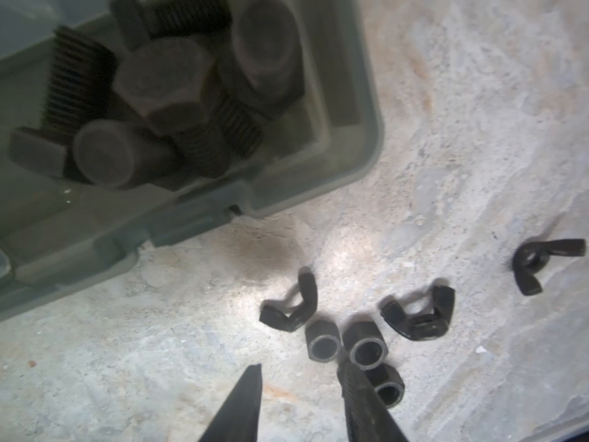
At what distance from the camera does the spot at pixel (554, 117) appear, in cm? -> 10.5
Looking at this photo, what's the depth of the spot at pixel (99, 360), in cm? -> 12.6
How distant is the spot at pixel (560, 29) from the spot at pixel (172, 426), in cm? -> 25.8
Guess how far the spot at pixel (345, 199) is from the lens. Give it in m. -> 0.110
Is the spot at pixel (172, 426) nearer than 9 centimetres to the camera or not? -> No.
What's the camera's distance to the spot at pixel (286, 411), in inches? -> 5.6
